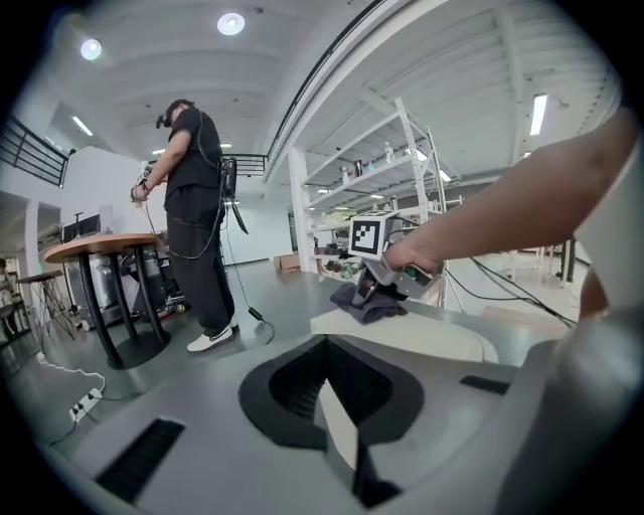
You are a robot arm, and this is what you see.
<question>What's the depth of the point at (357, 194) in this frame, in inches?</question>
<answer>Roughly 78.3 inches.</answer>
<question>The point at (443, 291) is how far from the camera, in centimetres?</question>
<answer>It's roughly 95.1 centimetres from the lens.</answer>
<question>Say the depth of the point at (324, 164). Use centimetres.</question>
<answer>The camera is 179.2 centimetres from the point at (324, 164).</answer>
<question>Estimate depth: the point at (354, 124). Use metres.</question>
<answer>Approximately 2.112 metres.</answer>
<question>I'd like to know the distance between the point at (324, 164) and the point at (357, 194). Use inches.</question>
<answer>Roughly 23.8 inches.</answer>
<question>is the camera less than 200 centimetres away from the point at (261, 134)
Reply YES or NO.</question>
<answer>NO</answer>
